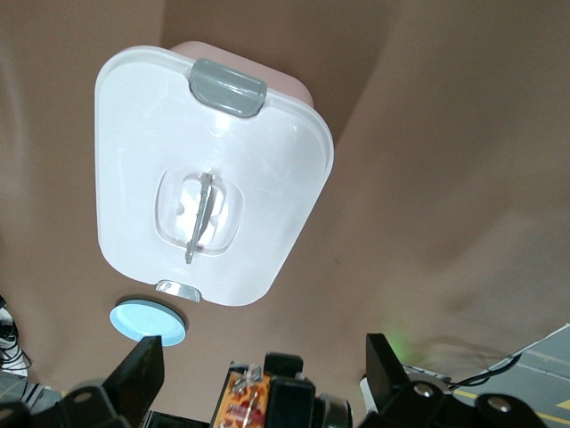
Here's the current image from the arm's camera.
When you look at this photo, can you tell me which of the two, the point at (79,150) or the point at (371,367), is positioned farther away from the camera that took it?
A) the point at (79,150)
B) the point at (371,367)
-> A
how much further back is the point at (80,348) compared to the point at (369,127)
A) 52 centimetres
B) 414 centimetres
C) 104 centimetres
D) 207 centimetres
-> A
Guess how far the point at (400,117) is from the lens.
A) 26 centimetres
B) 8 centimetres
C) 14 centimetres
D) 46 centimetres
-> D
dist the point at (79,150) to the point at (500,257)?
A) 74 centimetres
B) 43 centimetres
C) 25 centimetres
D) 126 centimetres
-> A
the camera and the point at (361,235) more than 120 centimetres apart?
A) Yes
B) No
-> B
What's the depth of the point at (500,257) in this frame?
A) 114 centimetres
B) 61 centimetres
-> B
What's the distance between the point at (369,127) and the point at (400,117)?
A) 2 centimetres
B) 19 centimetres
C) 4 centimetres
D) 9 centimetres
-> C
